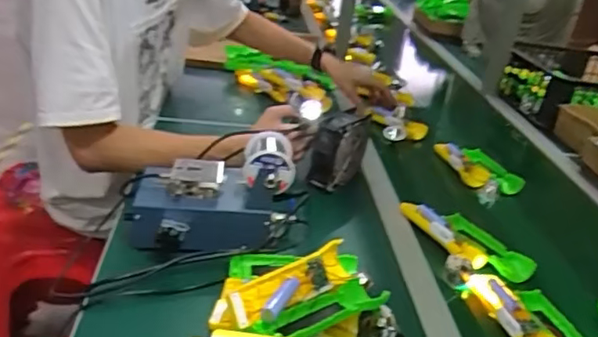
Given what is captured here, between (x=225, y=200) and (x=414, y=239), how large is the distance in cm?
33.6

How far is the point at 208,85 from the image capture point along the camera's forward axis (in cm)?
147.4

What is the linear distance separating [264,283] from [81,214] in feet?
2.115

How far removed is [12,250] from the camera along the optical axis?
1.241 meters

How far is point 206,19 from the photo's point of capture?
135.8 centimetres

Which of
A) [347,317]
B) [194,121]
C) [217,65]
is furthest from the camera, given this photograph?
[217,65]

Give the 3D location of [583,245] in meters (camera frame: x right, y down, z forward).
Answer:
(0.580, 0.157, 1.173)

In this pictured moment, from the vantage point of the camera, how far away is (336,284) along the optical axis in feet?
2.268

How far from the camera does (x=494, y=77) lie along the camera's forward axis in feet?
6.183

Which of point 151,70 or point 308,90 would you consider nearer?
point 151,70

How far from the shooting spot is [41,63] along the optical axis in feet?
2.917

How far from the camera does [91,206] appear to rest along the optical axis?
1.123 metres

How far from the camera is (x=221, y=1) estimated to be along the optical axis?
1361mm

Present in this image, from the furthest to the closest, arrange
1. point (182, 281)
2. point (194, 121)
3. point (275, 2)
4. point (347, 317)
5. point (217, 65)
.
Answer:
point (275, 2) → point (217, 65) → point (194, 121) → point (182, 281) → point (347, 317)

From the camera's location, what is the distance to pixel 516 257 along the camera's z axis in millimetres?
847

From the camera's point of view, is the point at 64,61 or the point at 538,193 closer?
the point at 64,61

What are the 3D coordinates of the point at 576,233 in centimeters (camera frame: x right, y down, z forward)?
(57.5, 13.5, 119.3)

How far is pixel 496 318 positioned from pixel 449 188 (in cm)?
52.5

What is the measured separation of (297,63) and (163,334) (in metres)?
0.903

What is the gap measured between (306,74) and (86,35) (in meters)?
0.646

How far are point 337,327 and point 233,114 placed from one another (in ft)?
2.487

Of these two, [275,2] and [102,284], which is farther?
[275,2]

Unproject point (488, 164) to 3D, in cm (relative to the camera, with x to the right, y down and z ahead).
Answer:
(37.5, -0.9, 114.7)
